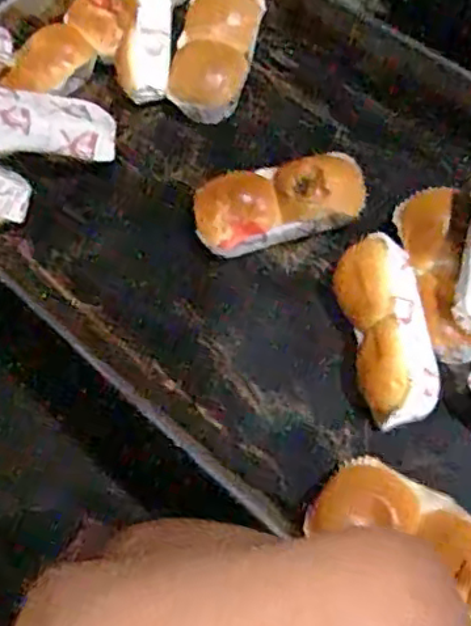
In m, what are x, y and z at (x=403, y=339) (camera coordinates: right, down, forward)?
(0.122, 0.019, 0.522)

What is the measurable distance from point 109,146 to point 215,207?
5.43 inches

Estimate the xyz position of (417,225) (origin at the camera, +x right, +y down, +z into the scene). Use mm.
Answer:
(152, -72, 598)

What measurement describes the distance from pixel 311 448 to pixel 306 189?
0.217 m

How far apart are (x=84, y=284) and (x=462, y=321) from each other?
325 millimetres

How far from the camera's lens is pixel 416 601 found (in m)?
0.276

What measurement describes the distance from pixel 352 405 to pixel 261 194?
19.6 cm

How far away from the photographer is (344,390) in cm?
57.2

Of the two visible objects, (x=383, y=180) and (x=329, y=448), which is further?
(x=383, y=180)

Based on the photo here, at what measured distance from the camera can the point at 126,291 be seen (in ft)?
2.136

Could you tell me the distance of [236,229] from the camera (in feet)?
2.048

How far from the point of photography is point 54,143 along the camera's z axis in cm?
66.4

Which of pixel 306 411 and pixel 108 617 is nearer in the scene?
pixel 108 617

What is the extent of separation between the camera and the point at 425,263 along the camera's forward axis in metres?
0.579

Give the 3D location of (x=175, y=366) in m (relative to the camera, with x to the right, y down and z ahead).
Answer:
(-0.049, 0.044, 0.613)

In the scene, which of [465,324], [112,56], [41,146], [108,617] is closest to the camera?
[108,617]

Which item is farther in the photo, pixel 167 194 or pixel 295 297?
pixel 167 194

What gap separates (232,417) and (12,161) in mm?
312

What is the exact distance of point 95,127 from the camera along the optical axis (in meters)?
0.681

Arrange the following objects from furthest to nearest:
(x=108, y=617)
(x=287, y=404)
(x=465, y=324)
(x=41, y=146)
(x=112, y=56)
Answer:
(x=112, y=56)
(x=41, y=146)
(x=287, y=404)
(x=465, y=324)
(x=108, y=617)

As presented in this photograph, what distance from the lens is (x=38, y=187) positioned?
0.681 meters

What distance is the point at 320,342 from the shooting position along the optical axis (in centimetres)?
60.1

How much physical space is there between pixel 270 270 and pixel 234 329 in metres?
0.064
